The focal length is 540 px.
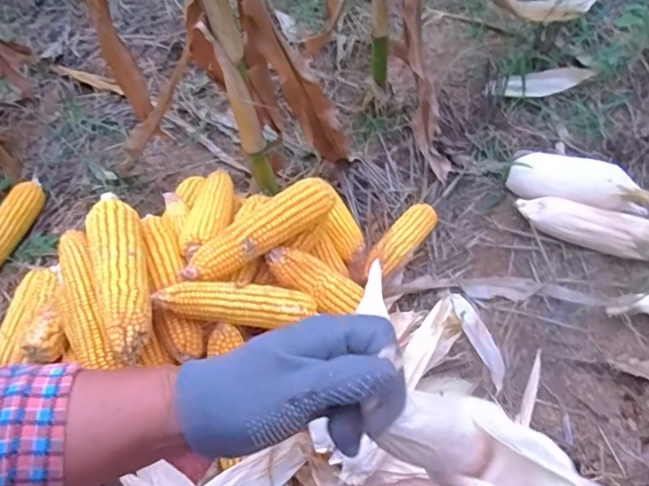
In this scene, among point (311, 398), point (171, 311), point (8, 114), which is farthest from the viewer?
point (8, 114)

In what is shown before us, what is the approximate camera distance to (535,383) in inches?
30.03

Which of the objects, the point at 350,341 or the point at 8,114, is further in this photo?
the point at 8,114

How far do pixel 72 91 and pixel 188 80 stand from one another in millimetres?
272

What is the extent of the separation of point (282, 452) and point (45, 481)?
0.455 m

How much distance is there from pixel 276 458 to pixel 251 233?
0.296m

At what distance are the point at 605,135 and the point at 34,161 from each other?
1156 mm

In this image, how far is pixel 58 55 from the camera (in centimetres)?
130.3

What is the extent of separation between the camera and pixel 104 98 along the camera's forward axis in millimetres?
1225

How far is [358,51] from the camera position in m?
1.153

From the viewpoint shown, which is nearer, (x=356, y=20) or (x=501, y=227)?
(x=501, y=227)

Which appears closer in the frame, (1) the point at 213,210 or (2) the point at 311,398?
(2) the point at 311,398

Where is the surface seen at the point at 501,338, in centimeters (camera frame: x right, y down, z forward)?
(27.1, 14.7, 80.5)

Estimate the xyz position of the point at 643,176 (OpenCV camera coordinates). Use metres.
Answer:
(0.579, -0.121, 0.944)

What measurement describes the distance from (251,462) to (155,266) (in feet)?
0.927

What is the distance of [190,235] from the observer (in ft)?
2.379

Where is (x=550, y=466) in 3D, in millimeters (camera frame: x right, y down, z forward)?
(145, 143, 338)

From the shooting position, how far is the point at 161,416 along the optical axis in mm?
295

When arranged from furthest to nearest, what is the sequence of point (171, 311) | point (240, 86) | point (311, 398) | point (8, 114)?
point (8, 114) > point (240, 86) > point (171, 311) > point (311, 398)

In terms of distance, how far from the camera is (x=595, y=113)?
3.389 ft

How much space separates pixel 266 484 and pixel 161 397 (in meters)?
0.455

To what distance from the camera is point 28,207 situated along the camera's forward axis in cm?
102.2

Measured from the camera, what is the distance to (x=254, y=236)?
0.699m
